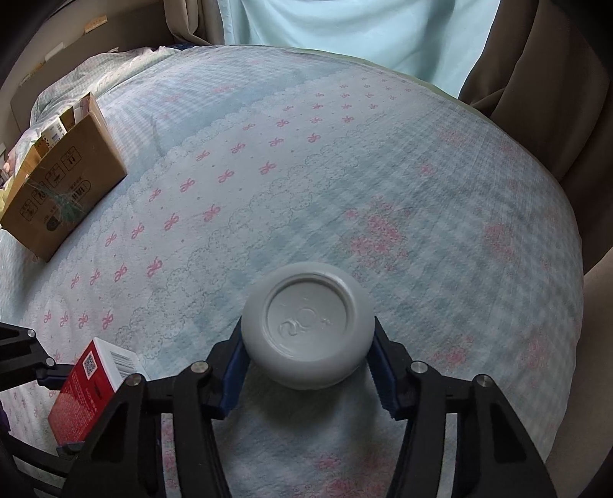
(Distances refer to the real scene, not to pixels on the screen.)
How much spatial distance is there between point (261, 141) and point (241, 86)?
0.639 feet

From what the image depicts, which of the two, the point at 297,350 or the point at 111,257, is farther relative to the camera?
the point at 111,257

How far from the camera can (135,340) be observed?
123 millimetres

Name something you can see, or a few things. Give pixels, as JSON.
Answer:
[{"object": "brown corrugated cardboard box", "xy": [65, 184]}]

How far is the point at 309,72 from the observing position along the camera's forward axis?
1.035 ft

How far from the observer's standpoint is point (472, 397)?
0.058 metres

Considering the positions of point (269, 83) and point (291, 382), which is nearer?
point (291, 382)

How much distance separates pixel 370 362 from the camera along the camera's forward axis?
0.319 ft

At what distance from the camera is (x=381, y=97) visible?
0.265 meters

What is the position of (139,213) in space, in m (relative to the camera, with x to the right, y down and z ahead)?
(-0.154, -0.045, 0.173)

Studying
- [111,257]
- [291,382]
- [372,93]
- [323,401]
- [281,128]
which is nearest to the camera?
[291,382]

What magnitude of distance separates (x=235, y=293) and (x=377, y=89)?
0.355 meters

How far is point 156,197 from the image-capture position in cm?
18.0

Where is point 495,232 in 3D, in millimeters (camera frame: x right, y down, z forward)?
(168, -27, 157)

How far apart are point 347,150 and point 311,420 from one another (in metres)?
0.214

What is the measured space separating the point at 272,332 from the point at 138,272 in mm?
131

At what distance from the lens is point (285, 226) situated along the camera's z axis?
0.524 ft

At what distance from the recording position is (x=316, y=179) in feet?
0.593
